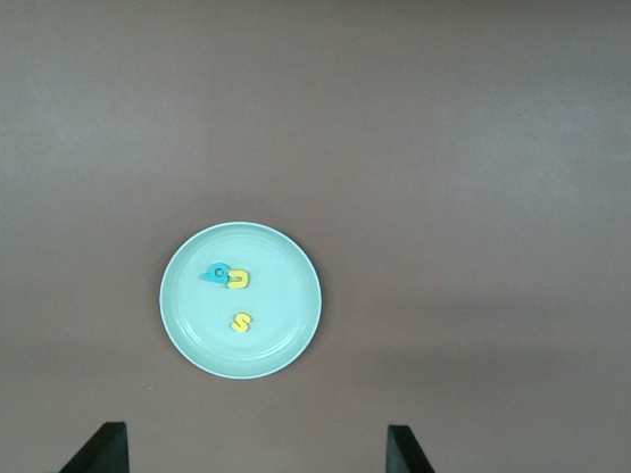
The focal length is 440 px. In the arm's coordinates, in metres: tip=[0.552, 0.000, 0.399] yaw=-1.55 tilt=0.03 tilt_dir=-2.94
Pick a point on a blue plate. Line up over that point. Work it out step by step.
Blue plate: at (281, 295)
Where the gripper would land: (277, 276)
Offset right in the image ≈ 0.005 m
Offset up in the image ≈ -0.024 m
Image right, in the arm's axes = (cos(yaw), sin(yaw)) = (cos(-1.55), sin(-1.55)) = (0.021, -1.000)
Image up, in the arm's axes = (-sin(yaw), cos(yaw)) = (1.000, 0.021)
Move = offset right × image right + offset up × image up = 0.005 × (0.021, -1.000) + (-0.024) × (1.000, 0.021) = (-0.024, -0.006) m
Target = tip + move = (0.552, 0.000) + (-0.024, -0.006) = (0.528, -0.006) m
Length of the move = √((-0.024)² + (-0.006)²) = 0.025 m
Lined up before moving (within 0.02 m)? 0.025 ≥ 0.02, so no
